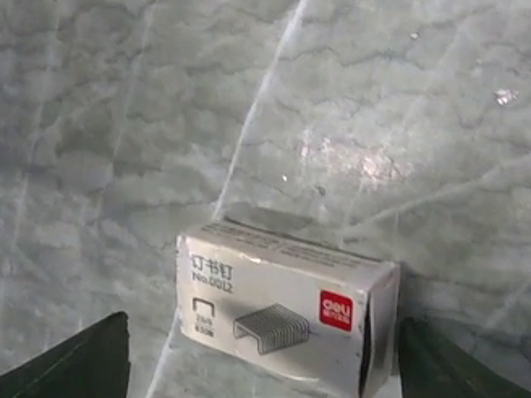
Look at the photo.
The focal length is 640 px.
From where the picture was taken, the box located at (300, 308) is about 14.6 centimeters away.
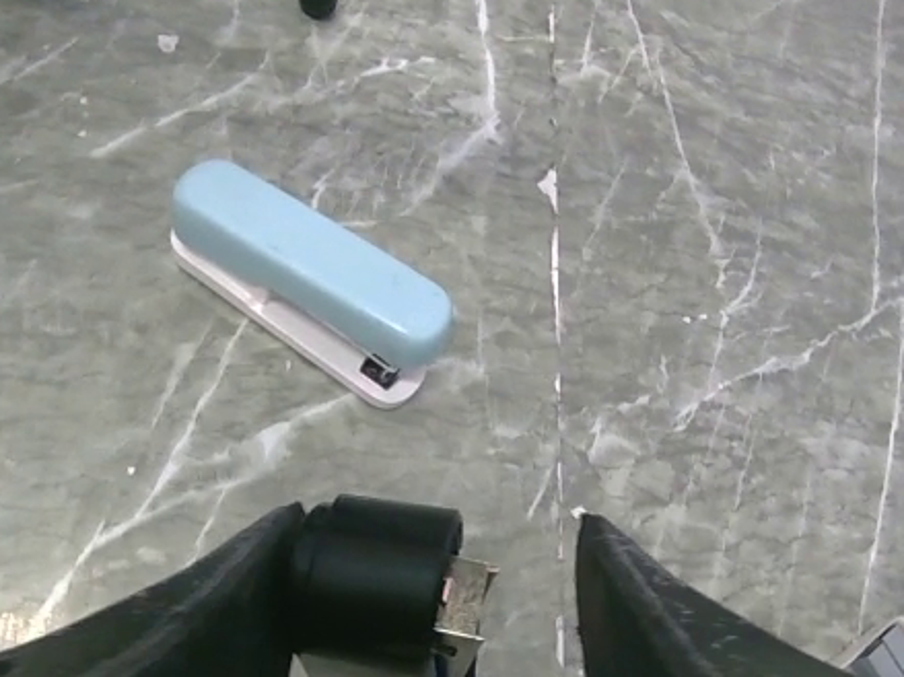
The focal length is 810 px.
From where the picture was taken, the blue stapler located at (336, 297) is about 26.3 centimeters away.
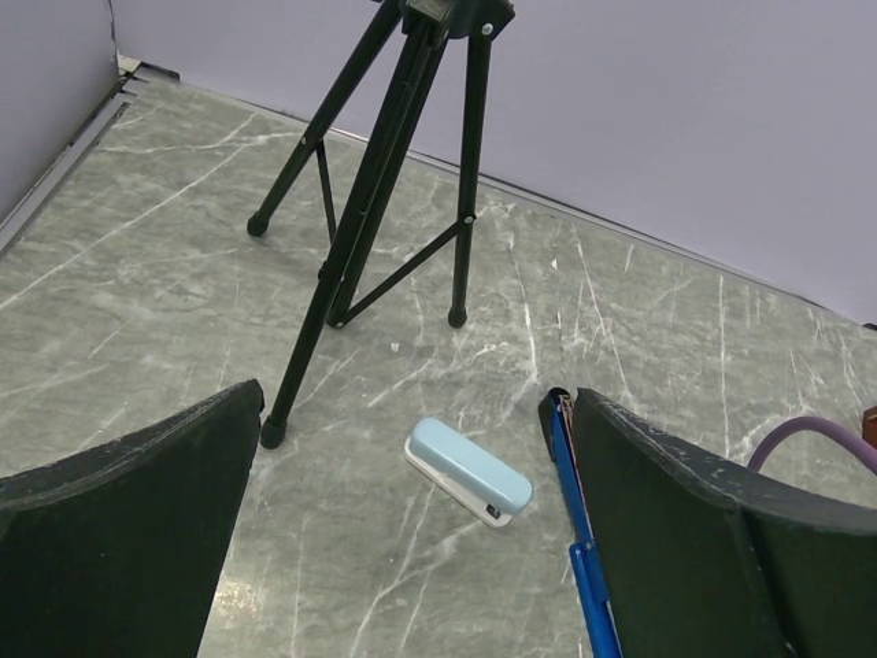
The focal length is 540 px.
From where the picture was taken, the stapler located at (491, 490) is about 40.5 centimeters away.
